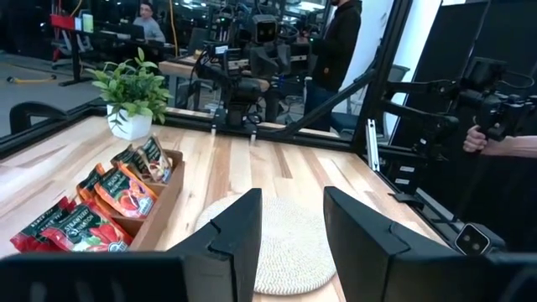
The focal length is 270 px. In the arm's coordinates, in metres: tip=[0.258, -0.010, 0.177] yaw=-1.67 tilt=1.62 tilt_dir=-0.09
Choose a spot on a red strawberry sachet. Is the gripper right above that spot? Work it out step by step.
Red strawberry sachet: at (28, 242)
Where the gripper would land: below the picture
Gap right in the picture ~ -0.186 m
Gap up in the picture ~ 0.087 m
Picture right, in the arm's axes = (cos(yaw), sin(yaw)) = (cos(-1.67), sin(-1.67)) = (-0.099, -0.995)
Picture up, in the arm's axes = (-sin(yaw), cos(yaw)) = (0.995, -0.099)
Move = gap right * picture right + gap up * picture up = -0.186 * (-0.099, -0.995) + 0.087 * (0.995, -0.099) = (0.105, 0.176) m
New position = tip + move = (0.258, -0.010) + (0.105, 0.176) = (0.363, 0.166) m
Distance to move = sqrt(0.105**2 + 0.176**2) = 0.205 m
Lined up (within 0.02 m)? 0.205 >= 0.02, so no
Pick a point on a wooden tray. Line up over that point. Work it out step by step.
Wooden tray: at (144, 229)
Where the gripper would land: below the picture
Gap right in the picture ~ -0.117 m
Gap up in the picture ~ 0.144 m
Picture right, in the arm's axes = (cos(yaw), sin(yaw)) = (cos(-1.67), sin(-1.67)) = (-0.099, -0.995)
Picture up, in the arm's axes = (-sin(yaw), cos(yaw)) = (0.995, -0.099)
Move = gap right * picture right + gap up * picture up = -0.117 * (-0.099, -0.995) + 0.144 * (0.995, -0.099) = (0.155, 0.102) m
New position = tip + move = (0.258, -0.010) + (0.155, 0.102) = (0.413, 0.092) m
Distance to move = sqrt(0.155**2 + 0.102**2) = 0.186 m
Already lined up (within 0.02 m)? 0.186 >= 0.02, so no
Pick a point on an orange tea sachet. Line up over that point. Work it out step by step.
Orange tea sachet: at (122, 190)
Where the gripper would land: below the picture
Gap right in the picture ~ -0.163 m
Gap up in the picture ~ 0.188 m
Picture right, in the arm's axes = (cos(yaw), sin(yaw)) = (cos(-1.67), sin(-1.67)) = (-0.099, -0.995)
Picture up, in the arm's axes = (-sin(yaw), cos(yaw)) = (0.995, -0.099)
Move = gap right * picture right + gap up * picture up = -0.163 * (-0.099, -0.995) + 0.188 * (0.995, -0.099) = (0.203, 0.144) m
New position = tip + move = (0.258, -0.010) + (0.203, 0.144) = (0.461, 0.134) m
Distance to move = sqrt(0.203**2 + 0.144**2) = 0.249 m
Already lined up (within 0.02 m)? 0.249 >= 0.02, so no
